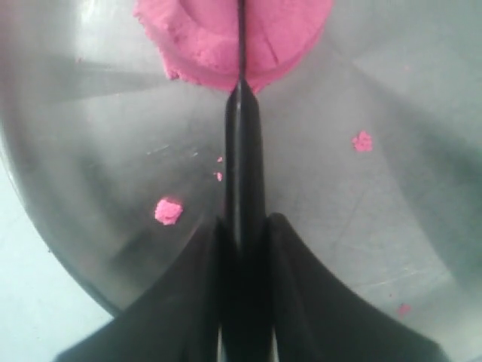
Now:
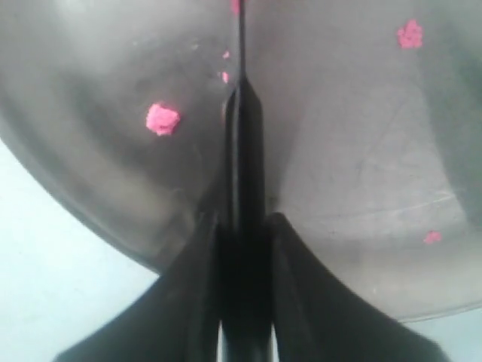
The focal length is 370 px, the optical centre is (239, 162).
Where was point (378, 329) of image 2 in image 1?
on the gripper
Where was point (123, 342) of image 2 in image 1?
on the gripper
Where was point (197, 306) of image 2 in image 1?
on the gripper
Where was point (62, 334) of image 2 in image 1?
out of view
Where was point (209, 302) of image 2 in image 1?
on the gripper
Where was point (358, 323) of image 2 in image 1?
on the gripper
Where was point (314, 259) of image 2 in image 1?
on the gripper
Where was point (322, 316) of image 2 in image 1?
on the gripper
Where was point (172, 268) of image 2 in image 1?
on the gripper
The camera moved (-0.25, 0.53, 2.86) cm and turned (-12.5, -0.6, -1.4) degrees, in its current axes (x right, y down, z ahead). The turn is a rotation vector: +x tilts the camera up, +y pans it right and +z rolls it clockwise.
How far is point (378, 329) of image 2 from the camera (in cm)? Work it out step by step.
Same point in image 1: it moves with the camera, so can't triangulate
Estimated depth ≈ 6.7 cm
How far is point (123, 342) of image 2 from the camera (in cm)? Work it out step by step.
Same point in image 1: it moves with the camera, so can't triangulate
Estimated depth ≈ 6.2 cm
